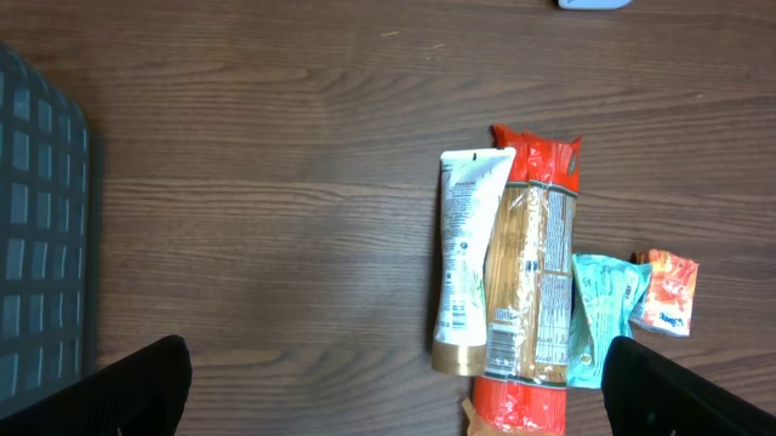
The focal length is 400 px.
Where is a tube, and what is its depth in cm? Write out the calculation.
Pixel: (475, 168)
Opposite edges: (468, 374), (478, 150)
Apparent size = √((478 − 468)² + (374 − 150)²) = 224 px
Physical size ≈ 20.8 cm
Distance from the camera = focal length × physical size / apparent size = 400 × 20.8 / 224 = 37.1 cm
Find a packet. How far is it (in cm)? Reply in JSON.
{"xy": [610, 280], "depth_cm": 37.5}
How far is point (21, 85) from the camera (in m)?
0.268
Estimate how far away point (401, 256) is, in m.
0.392
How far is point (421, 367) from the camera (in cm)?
37.8
